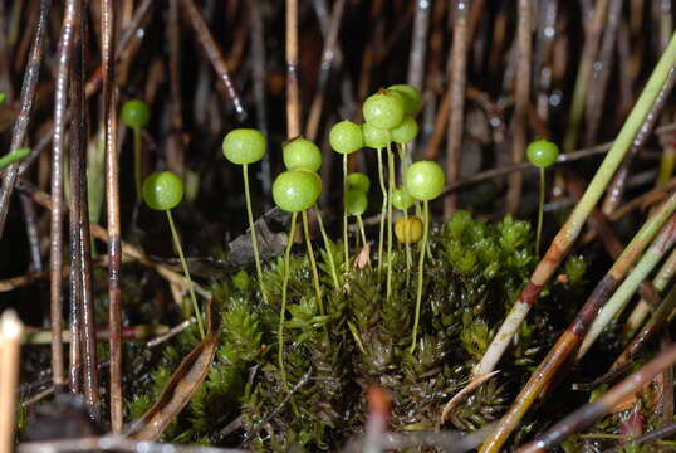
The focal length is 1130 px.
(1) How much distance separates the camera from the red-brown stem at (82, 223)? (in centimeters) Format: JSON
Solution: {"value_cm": 6.0}
